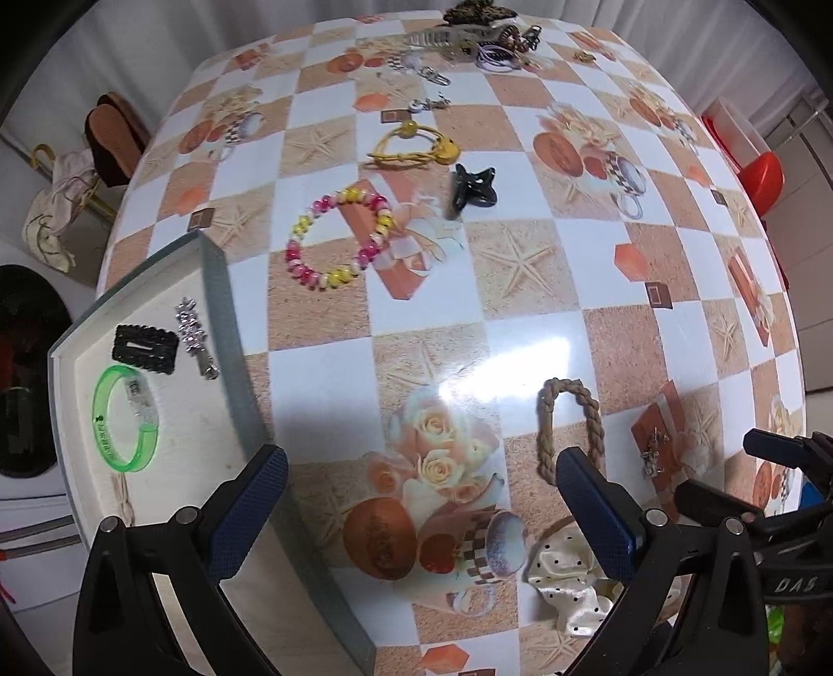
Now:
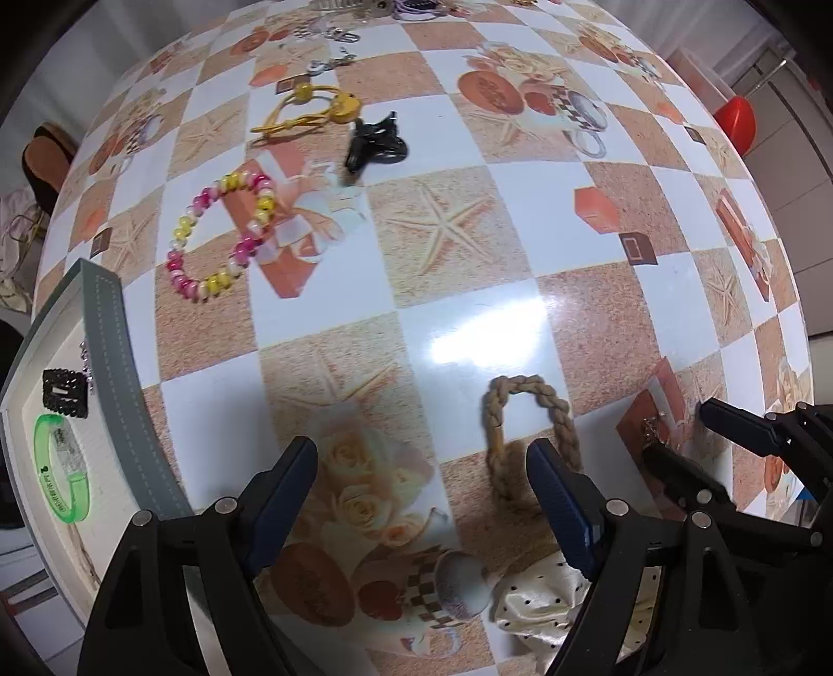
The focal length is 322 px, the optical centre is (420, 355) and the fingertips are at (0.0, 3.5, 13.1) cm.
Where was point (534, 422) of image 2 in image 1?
[573, 414]
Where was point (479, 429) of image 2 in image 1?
[535, 414]
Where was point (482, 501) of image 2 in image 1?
[531, 471]
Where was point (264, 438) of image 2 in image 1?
[368, 406]
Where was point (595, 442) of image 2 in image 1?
[615, 436]
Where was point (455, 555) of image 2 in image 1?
[505, 515]
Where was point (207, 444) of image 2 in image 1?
[310, 408]
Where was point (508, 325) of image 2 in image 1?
[561, 342]
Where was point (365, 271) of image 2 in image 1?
[462, 288]
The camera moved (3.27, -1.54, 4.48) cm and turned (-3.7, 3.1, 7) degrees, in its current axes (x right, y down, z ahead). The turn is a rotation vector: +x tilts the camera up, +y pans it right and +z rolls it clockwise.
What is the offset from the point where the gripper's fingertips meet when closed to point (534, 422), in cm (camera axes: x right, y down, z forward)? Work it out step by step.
Same point in image 1: (573, 414)
Lens distortion: small
Without the rotation = (573, 414) rotated by (3.7, -3.1, -7) degrees = (556, 374)
Shift in y = 374 - 422 = -48 px
Pixels from centre = 374 - 355 = 19 px
Depth = (focal length * move down - pixels from centre * move ahead) / shift = (322 * (-1.54) - 19 * 4.48) / (-48) = (-495.88 - 85.12) / (-48) = -581 / (-48) = 12.1 cm
Right of the camera ≈ 4.6 cm
Down from the camera ≈ 2.7 cm
Offset = (right, down, depth) - fingertips = (4.6, 2.7, 12.1) - (0.0, 3.5, 13.1) = (4.6, -0.8, -1.0) cm
Is that point where the fingertips would close? maybe
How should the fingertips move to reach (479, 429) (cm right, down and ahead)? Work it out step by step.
Same point in image 1: (535, 414)
Lens distortion: small
Without the rotation = (535, 414) rotated by (3.7, -3.1, -7) degrees = (520, 379)
Shift in y = 379 - 429 = -50 px
Pixels from centre = 379 - 355 = 24 px
Depth = (focal length * move down - pixels from centre * move ahead) / shift = (322 * (-1.54) - 24 * 4.48) / (-50) = (-495.88 - 107.52) / (-50) = -603.4 / (-50) = 12.1 cm
Right of the camera = (x - centre x) * depth / focal length = (479 - 420) * 12.1 / 322 = 2.2 cm
Down from the camera = (y - centre y) * depth / focal length = (429 - 355) * 12.1 / 322 = 2.8 cm
Offset = (right, down, depth) - fingertips = (2.2, 2.8, 12.1) - (0.0, 3.5, 13.1) = (2.2, -0.7, -1.0) cm
Is that point where the fingertips would close? maybe
